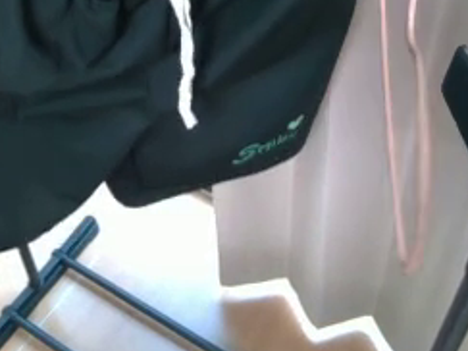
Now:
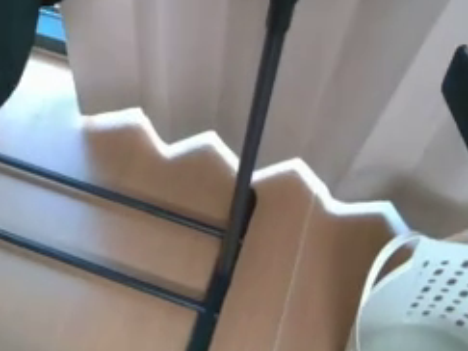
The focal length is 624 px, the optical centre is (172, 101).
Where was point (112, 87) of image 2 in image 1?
[259, 254]
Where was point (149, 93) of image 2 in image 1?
[301, 266]
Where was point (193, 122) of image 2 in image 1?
[350, 306]
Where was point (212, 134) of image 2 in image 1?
[370, 321]
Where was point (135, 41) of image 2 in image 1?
[294, 210]
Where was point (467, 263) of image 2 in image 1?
out of view
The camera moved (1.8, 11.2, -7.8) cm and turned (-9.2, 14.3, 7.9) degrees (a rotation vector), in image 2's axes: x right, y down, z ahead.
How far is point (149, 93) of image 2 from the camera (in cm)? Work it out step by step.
In image 1: (301, 266)
Lens distortion: small
With the camera's turn undone = (301, 266) rotated by (9.2, -14.3, -7.9) degrees = (156, 152)
Shift in y = 152 - 93 = 59 px
Pixels from centre = 152 - 101 = 51 px
Depth = (focal length · move down - pixels from centre · move ahead) / shift = (624 · 11.2 - 51 · (-7.8)) / 59 = (6988.8 - (-397.8)) / 59 = 7386.6 / 59 = 125.2 cm
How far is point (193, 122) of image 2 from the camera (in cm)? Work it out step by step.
In image 1: (350, 306)
Lens distortion: small
With the camera's turn undone = (350, 306) rotated by (9.2, -14.3, -7.9) degrees = (204, 180)
Shift in y = 180 - 122 = 58 px
Pixels from centre = 180 - 101 = 79 px
Depth = (focal length · move down - pixels from centre · move ahead) / shift = (624 · 11.2 - 79 · (-7.8)) / 58 = (6988.8 - (-616.2)) / 58 = 7605 / 58 = 131.1 cm
